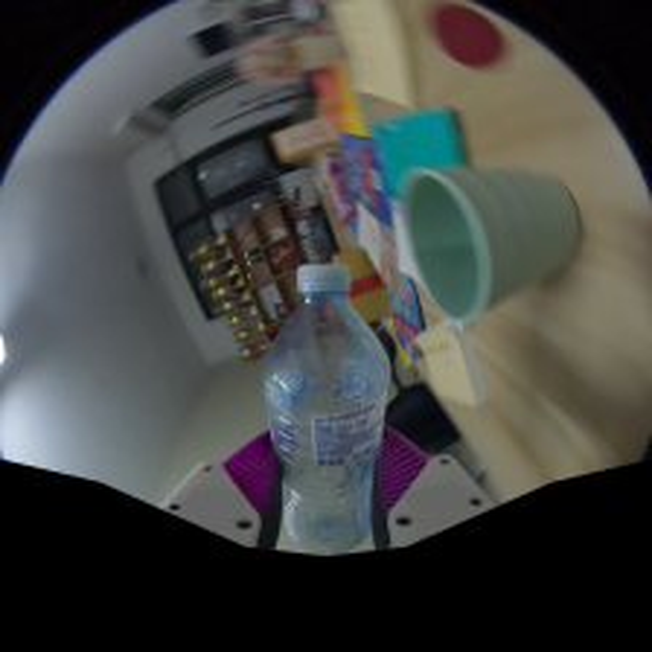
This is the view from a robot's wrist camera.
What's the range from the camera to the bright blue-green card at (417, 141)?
around 0.7 ft
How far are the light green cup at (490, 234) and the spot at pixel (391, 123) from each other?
around 0.9 ft
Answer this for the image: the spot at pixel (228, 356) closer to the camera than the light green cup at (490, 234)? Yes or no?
no
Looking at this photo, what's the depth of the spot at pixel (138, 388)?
around 7.0 ft
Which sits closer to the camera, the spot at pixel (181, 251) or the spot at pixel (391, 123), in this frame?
the spot at pixel (391, 123)
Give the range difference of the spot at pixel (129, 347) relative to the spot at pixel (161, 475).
around 1.0 ft
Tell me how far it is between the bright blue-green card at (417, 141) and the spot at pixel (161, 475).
around 10.2 ft
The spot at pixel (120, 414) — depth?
around 5.7 ft
